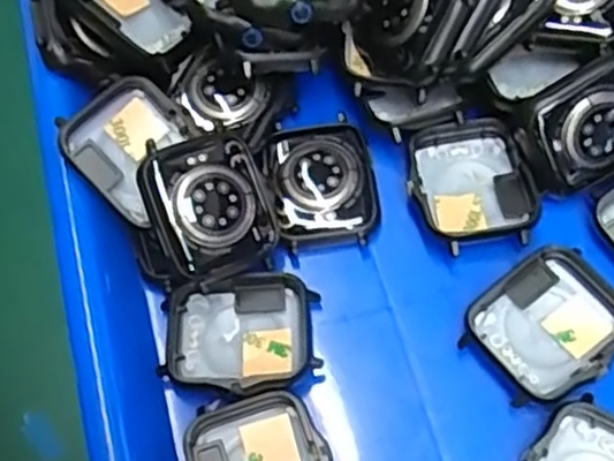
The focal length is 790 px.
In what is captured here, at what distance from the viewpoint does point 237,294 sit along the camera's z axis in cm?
25.6

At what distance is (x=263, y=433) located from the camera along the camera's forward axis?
0.778 feet

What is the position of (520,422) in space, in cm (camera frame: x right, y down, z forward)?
(6.3, 5.6, 23.4)

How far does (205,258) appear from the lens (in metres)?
0.245

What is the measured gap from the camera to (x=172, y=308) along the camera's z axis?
250 millimetres

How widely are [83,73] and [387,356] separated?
0.138 m

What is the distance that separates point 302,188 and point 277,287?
0.110 feet

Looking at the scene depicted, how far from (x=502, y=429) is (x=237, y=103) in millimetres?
133

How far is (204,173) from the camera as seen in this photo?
0.796ft

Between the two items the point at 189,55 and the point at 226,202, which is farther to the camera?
the point at 189,55

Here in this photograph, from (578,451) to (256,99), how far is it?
0.486 ft

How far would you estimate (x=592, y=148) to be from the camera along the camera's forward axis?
25.1cm

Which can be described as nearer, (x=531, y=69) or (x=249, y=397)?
(x=249, y=397)

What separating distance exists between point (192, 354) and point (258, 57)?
0.096 m

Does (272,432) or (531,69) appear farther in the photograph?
(531,69)

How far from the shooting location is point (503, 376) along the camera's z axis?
239 mm

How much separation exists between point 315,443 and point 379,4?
140 millimetres

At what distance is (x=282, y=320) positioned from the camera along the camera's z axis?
0.823ft

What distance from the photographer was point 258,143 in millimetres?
265

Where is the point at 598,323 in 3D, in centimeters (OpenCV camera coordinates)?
(8.9, 2.8, 24.3)

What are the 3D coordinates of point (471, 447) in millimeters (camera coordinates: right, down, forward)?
(49, 64, 235)
